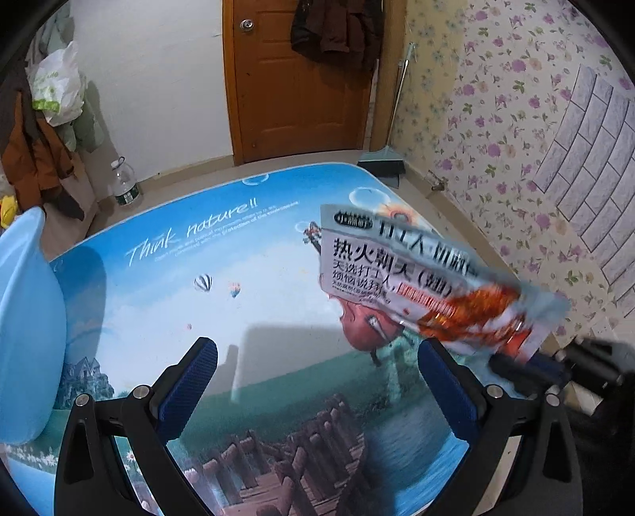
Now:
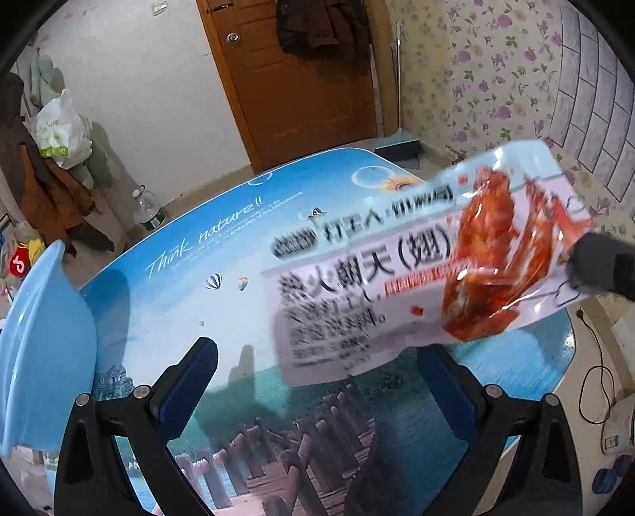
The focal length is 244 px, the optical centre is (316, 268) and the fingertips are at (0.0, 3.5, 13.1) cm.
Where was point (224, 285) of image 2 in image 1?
[214, 288]
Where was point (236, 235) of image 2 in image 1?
[228, 236]
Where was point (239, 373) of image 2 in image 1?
[229, 385]
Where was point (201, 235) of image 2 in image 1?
[189, 228]
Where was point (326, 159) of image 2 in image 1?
[323, 172]
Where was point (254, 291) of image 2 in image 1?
[247, 301]
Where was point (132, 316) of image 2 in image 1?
[109, 305]
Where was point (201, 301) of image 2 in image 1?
[188, 302]
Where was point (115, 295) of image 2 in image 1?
[89, 277]
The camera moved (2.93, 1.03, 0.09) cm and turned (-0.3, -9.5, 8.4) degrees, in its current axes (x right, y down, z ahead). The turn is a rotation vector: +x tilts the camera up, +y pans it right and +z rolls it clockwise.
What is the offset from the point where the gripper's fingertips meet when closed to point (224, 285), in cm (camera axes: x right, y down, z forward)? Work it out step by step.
In image 1: (214, 288)
Lens distortion: small
Without the rotation = (214, 288) rotated by (0.3, 9.5, -8.4) degrees = (262, 297)
Parallax in x = 262 − 224 = 38 px
Pixels from centre = 262 − 316 = -54 px
Depth = (focal length × move right − pixels from centre × move ahead) ÷ parallax = (244 × 2.93 − (-54) × 0.09) ÷ 38 = (714.92 − (-4.86)) ÷ 38 = 719.78 ÷ 38 = 18.9 cm
Right of the camera ≈ -7.6 cm
Down from the camera ≈ 1.3 cm
From the fingertips = (right, down, depth) − fingertips = (-7.6, 1.3, 18.9) − (0.0, 3.5, 13.1) = (-7.6, -2.2, 5.8) cm
If I closed now, would that point be between the fingertips? no
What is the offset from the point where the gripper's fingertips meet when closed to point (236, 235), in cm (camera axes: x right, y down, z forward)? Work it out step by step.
In image 1: (228, 236)
Lens distortion: small
Without the rotation = (228, 236) rotated by (0.3, 9.5, -8.4) degrees = (268, 246)
Parallax in x = 268 − 236 = 32 px
Pixels from centre = 268 − 316 = -48 px
Depth = (focal length × move right − pixels from centre × move ahead) ÷ parallax = (244 × 2.93 − (-48) × 0.09) ÷ 32 = (714.92 − (-4.32)) ÷ 32 = 719.24 ÷ 32 = 22.5 cm
Right of the camera ≈ -7.8 cm
Down from the camera ≈ -3.2 cm
From the fingertips = (right, down, depth) − fingertips = (-7.8, -3.2, 22.5) − (0.0, 3.5, 13.1) = (-7.8, -6.7, 9.4) cm
If I closed now, would that point be between the fingertips? no
